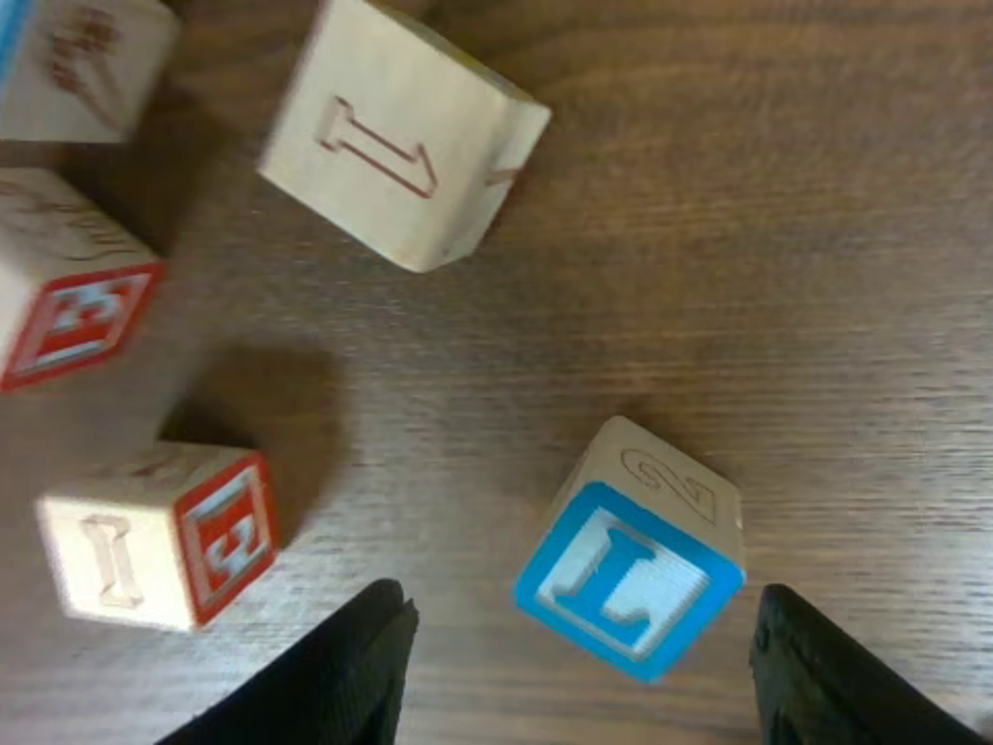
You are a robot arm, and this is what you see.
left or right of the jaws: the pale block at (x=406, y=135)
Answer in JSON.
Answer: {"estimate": "left"}
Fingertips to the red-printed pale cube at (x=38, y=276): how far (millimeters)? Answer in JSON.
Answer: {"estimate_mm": 112}
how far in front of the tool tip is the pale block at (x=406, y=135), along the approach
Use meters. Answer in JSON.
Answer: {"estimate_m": 0.031}
